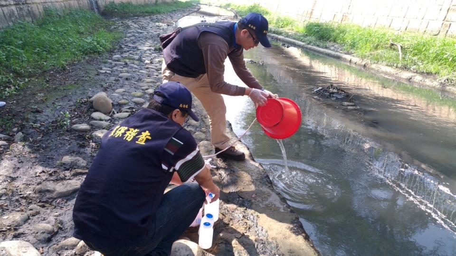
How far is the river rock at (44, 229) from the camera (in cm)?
245.3
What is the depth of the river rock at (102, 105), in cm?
455.1
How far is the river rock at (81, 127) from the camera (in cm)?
398.4
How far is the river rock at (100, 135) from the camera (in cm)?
391.0
